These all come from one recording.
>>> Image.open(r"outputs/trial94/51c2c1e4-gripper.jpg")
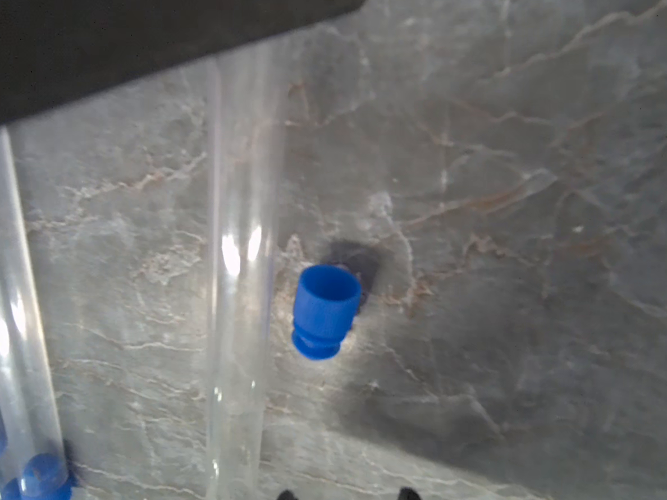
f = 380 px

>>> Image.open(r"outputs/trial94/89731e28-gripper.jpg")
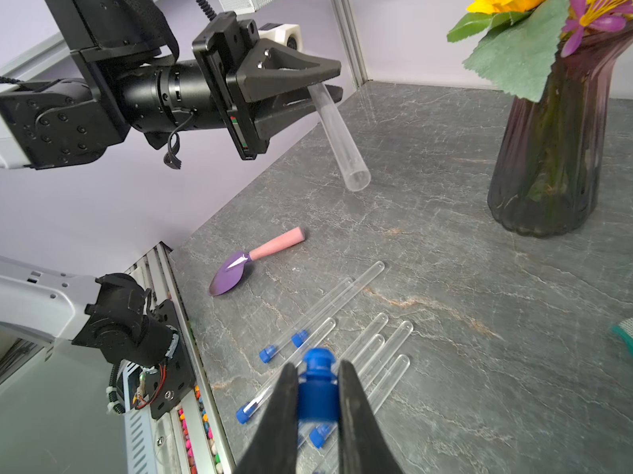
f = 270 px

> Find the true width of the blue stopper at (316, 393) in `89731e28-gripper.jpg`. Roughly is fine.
1 cm.
